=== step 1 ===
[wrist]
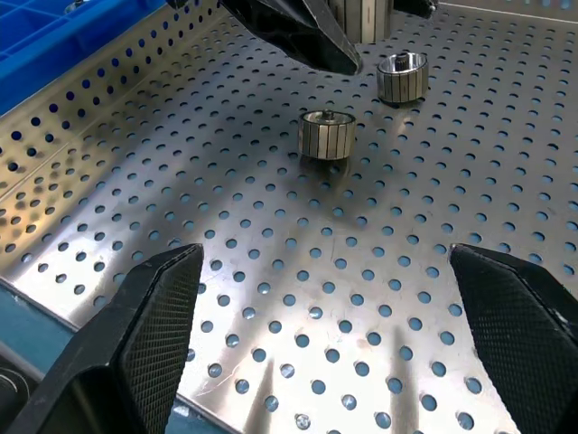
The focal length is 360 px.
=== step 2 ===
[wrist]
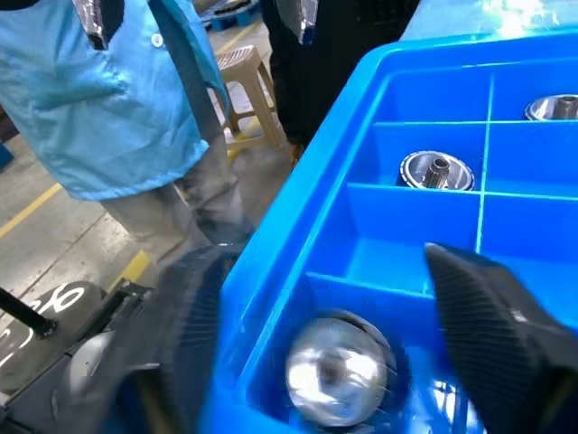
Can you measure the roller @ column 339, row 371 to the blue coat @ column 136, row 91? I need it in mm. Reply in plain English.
The roller @ column 339, row 371 and the blue coat @ column 136, row 91 are 603 mm apart.
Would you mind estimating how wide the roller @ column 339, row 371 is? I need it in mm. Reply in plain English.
The width of the roller @ column 339, row 371 is 33 mm.
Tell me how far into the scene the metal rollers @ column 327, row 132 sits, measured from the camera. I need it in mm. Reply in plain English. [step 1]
The metal rollers @ column 327, row 132 sits 211 mm from the camera.
